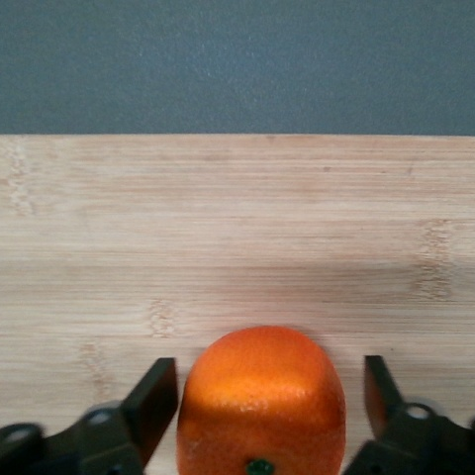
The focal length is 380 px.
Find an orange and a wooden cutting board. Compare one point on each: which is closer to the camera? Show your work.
Orange: at (261, 396), depth ≈ 12.9 cm
Wooden cutting board: at (273, 218), depth ≈ 16.8 cm
Compare the depths: 12.9 < 16.8
Closer to the camera: orange
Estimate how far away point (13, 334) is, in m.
0.179
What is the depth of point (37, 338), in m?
0.179
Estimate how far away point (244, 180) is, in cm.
16.5
